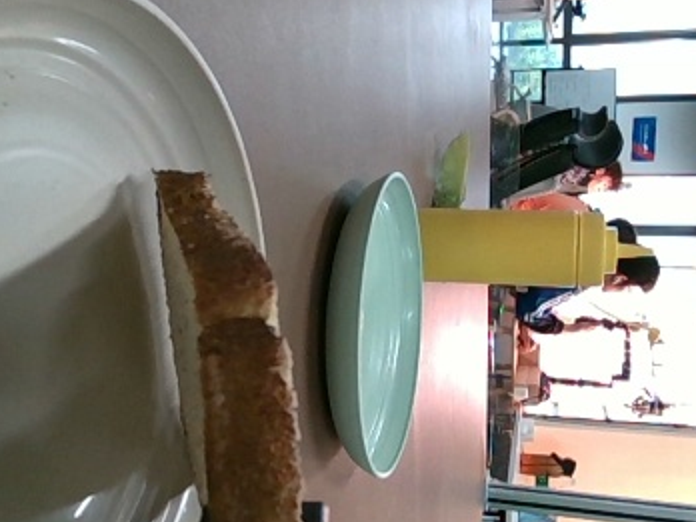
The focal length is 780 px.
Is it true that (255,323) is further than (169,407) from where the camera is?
No

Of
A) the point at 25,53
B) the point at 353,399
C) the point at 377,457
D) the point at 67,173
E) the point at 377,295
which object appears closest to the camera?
the point at 25,53

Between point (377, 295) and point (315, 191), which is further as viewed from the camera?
point (377, 295)

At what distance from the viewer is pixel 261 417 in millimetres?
136

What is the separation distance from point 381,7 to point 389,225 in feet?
0.54

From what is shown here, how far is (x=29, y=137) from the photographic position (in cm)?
18.5

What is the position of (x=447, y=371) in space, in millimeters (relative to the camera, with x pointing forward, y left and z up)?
(966, -121, -136)

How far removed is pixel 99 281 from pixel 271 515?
108mm

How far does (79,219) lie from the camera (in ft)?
0.67

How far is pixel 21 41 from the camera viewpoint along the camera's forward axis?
0.573 feet

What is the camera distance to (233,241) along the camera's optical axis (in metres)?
0.17

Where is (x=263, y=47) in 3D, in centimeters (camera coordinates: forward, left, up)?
(35.1, 3.9, 9.8)

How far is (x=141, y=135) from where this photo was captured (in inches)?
9.07

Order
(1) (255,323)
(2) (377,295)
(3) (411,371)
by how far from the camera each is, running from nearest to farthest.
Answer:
(1) (255,323) → (2) (377,295) → (3) (411,371)

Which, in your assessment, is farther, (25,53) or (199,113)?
(199,113)

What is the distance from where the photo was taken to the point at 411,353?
61.1cm

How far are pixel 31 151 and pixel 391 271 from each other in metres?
0.42

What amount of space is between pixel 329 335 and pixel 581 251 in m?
0.27

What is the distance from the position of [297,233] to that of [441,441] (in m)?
0.60

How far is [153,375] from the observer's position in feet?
0.80

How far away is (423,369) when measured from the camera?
795 mm

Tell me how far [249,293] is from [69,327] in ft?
0.24

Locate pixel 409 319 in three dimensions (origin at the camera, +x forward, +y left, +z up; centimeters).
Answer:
(61.4, -4.7, -4.6)
